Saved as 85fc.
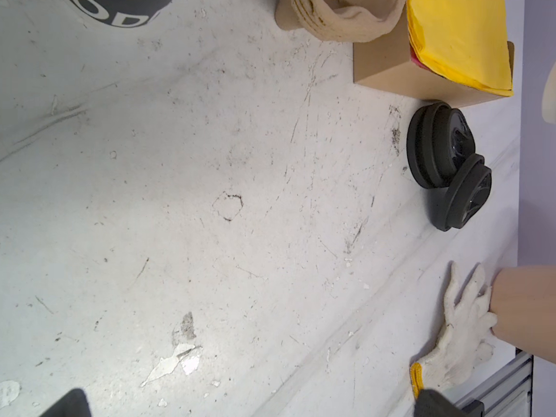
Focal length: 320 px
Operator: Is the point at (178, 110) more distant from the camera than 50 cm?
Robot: No
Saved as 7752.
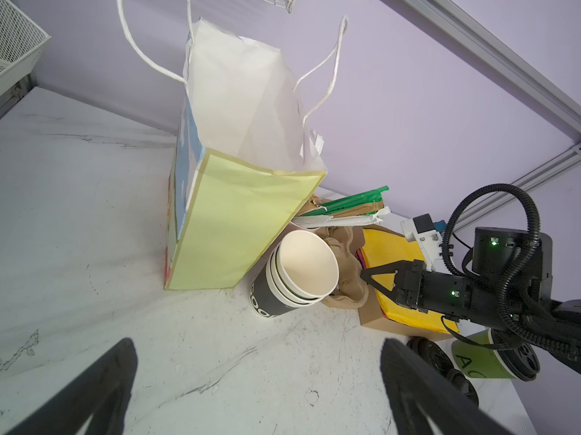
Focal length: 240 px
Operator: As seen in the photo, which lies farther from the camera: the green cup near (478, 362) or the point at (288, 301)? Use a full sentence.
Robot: Of the green cup near (478, 362) and the point at (288, 301), the one sitting further away is the green cup near (478, 362).
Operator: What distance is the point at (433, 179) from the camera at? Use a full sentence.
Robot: The picture puts the point at (433, 179) at a depth of 73.5 cm.
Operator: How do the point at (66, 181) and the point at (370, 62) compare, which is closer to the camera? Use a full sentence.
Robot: Between the point at (66, 181) and the point at (370, 62), the lens is nearest to the point at (66, 181).
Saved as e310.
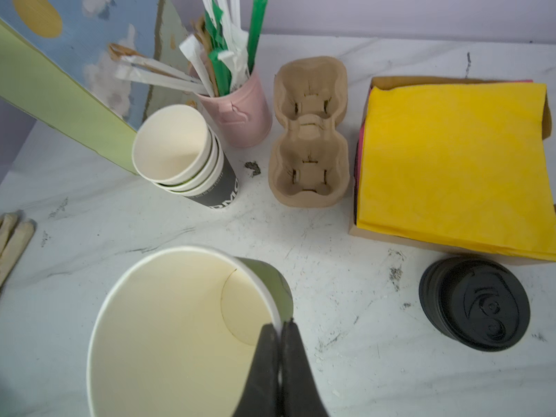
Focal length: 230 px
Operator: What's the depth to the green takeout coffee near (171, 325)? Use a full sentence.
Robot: The camera's distance to the green takeout coffee near (171, 325) comes out to 13.9 cm.
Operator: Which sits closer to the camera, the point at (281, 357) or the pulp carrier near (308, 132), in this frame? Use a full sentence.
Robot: Between the point at (281, 357) and the pulp carrier near (308, 132), the one more in the foreground is the point at (281, 357).
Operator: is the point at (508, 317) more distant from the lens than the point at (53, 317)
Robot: No
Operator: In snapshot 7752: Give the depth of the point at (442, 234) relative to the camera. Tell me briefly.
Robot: The depth of the point at (442, 234) is 43.2 cm.
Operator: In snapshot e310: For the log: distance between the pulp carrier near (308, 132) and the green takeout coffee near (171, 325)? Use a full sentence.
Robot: The pulp carrier near (308, 132) and the green takeout coffee near (171, 325) sit about 26.4 cm from each other.
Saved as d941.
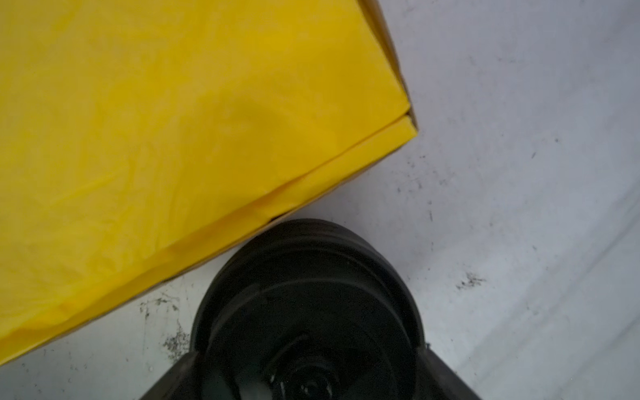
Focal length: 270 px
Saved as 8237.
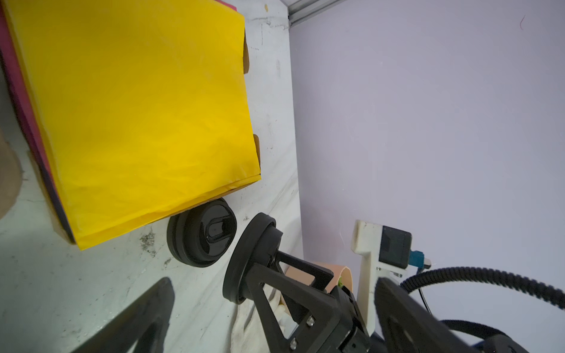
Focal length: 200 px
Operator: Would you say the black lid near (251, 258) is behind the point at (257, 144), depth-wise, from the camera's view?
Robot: No
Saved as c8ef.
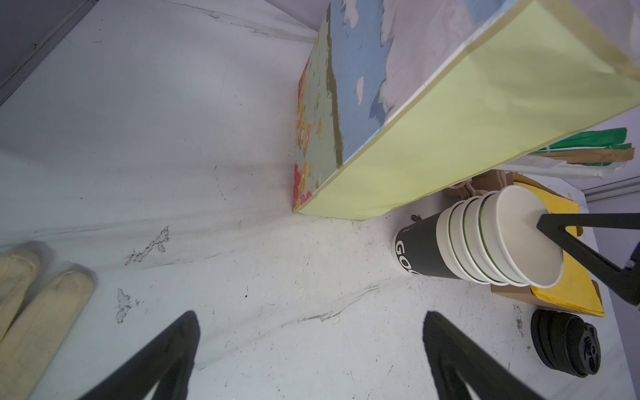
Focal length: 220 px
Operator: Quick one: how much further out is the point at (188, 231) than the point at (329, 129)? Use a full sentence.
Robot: From the viewpoint, the point at (188, 231) is farther than the point at (329, 129) by approximately 4.4 cm.
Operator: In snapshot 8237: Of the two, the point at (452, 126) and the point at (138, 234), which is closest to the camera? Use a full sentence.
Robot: Of the two, the point at (452, 126) and the point at (138, 234), the one nearest the camera is the point at (138, 234).
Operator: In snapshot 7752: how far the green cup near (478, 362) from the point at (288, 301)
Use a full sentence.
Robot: From the green cup near (478, 362) to the point at (288, 301) it is 45.2 cm.
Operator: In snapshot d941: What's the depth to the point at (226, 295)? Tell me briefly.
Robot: The scene depth at the point at (226, 295) is 9.2 cm.
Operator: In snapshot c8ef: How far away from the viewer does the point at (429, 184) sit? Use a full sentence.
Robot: The point at (429, 184) appears at a camera distance of 20.6 cm.
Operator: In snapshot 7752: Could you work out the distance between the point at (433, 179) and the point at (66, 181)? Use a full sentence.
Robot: The real-world distance between the point at (433, 179) and the point at (66, 181) is approximately 84.4 cm.
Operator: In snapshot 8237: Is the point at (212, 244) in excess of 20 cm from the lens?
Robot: Yes
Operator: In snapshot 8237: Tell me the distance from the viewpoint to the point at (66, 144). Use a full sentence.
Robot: The estimated depth of the point at (66, 144) from the camera is 13.0 cm.
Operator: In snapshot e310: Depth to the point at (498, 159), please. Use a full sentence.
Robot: The picture puts the point at (498, 159) at a depth of 27.7 cm.
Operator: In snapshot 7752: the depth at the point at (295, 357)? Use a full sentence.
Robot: In camera coordinates, the point at (295, 357) has a depth of 39.7 cm.
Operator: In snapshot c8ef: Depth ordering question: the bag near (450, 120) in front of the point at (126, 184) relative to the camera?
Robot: Yes
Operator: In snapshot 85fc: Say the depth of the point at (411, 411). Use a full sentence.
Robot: From where the picture was taken, the point at (411, 411) is about 38.8 cm away.
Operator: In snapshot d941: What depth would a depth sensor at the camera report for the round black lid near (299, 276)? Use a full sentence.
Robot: In camera coordinates, the round black lid near (299, 276) has a depth of 8.4 cm.
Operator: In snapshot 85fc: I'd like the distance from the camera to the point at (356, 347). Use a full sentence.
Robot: The point at (356, 347) has a depth from the camera of 32.7 cm.
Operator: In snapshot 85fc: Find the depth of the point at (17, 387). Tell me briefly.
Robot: The point at (17, 387) sits 16.1 cm from the camera.
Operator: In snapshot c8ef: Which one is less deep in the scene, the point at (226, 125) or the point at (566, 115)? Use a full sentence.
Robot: Between the point at (226, 125) and the point at (566, 115), the one more in the foreground is the point at (566, 115).
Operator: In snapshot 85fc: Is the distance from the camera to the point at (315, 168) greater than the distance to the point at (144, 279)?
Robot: Yes
